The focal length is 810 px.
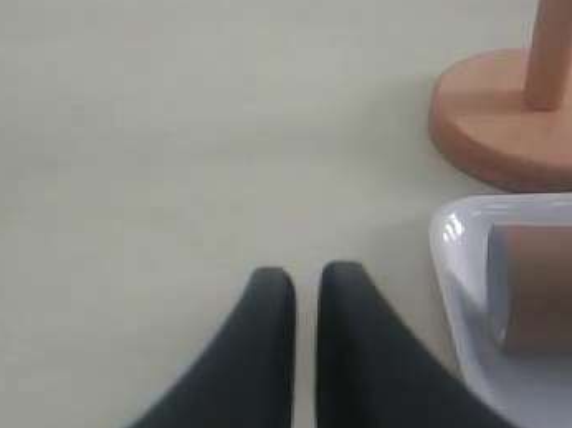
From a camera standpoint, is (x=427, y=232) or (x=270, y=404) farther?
(x=427, y=232)

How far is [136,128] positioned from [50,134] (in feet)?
0.162

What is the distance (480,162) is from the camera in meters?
0.427

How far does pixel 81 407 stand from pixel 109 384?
14 mm

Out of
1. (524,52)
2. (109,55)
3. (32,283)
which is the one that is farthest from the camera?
(109,55)

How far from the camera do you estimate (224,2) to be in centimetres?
61.7

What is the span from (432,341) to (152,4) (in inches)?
15.07

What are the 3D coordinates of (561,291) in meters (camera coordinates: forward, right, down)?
(0.308, 0.103, 0.029)

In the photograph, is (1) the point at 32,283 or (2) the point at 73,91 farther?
(2) the point at 73,91

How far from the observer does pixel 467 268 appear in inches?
14.65

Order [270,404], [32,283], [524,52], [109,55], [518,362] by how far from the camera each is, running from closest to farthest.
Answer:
1. [270,404]
2. [518,362]
3. [32,283]
4. [524,52]
5. [109,55]

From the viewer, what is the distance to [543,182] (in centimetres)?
41.2

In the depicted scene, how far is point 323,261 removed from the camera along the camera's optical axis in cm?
38.6

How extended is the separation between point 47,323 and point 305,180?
5.88 inches

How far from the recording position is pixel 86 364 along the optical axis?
34.4cm

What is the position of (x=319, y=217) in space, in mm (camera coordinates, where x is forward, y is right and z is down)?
(412, 17, 2)

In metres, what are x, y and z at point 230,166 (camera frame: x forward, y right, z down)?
(0.448, -0.031, -0.026)

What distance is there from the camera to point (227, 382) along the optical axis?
0.084m

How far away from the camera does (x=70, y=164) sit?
0.454 metres

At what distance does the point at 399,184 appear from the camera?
43.1 cm

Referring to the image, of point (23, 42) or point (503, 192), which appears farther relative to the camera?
point (23, 42)

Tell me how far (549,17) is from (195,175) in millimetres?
205

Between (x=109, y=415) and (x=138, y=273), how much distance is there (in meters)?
0.078
